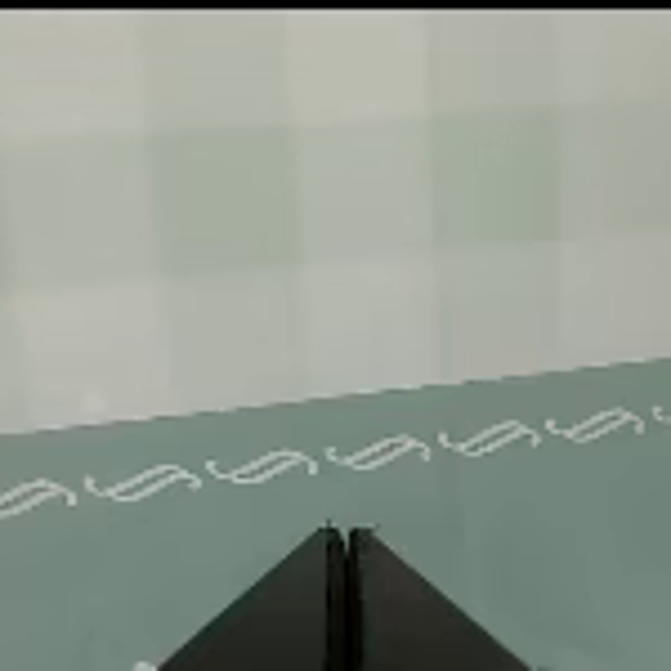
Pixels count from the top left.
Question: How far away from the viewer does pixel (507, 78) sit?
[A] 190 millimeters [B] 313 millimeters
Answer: B

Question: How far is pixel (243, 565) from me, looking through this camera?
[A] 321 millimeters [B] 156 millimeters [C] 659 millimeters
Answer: A

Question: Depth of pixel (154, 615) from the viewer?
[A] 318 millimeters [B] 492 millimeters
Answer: A

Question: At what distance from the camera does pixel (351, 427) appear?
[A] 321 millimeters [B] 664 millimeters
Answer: A

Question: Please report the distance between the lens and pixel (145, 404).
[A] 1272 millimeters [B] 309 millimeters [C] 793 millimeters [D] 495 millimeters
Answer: B

